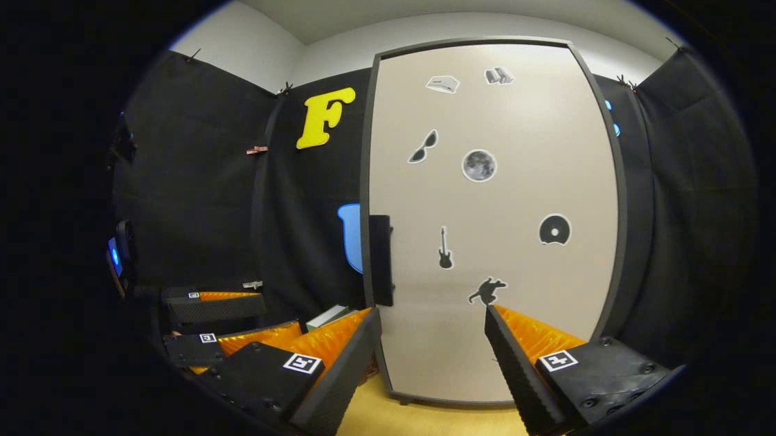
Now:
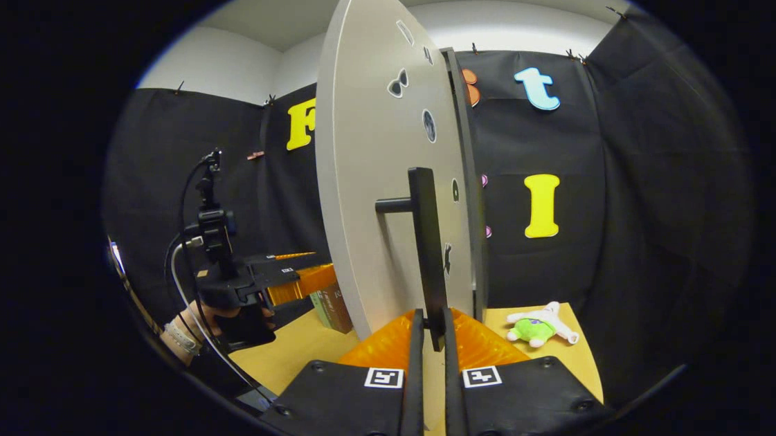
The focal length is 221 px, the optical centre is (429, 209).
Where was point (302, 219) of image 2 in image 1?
[303, 230]
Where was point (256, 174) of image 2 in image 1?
[254, 173]
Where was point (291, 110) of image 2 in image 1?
[308, 101]
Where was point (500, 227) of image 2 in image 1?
hidden
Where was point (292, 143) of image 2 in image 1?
[304, 141]
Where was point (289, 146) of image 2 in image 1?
[300, 144]
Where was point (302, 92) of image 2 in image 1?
[324, 84]
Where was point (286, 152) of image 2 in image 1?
[294, 151]
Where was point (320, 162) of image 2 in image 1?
moved
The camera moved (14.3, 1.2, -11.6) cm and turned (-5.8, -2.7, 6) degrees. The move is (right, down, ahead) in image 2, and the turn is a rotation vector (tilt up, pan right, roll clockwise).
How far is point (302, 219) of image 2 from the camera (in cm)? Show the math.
In image 1: (303, 230)
Lens distortion: too large to triangulate
Depth ≈ 90.4 cm
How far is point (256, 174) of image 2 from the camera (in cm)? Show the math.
In image 1: (254, 173)
Lens distortion: too large to triangulate
Depth ≈ 91.1 cm
